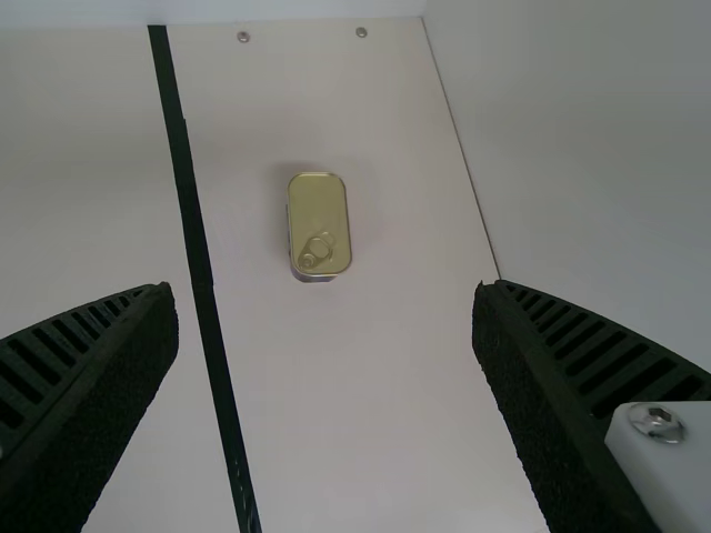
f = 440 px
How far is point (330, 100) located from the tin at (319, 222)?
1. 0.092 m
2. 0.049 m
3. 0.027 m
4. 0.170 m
4
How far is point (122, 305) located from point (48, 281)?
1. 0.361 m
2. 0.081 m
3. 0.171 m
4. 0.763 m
1
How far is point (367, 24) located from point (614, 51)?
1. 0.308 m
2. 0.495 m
1
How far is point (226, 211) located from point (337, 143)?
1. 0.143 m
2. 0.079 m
1
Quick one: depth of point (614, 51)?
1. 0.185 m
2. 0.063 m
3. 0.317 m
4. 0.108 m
3
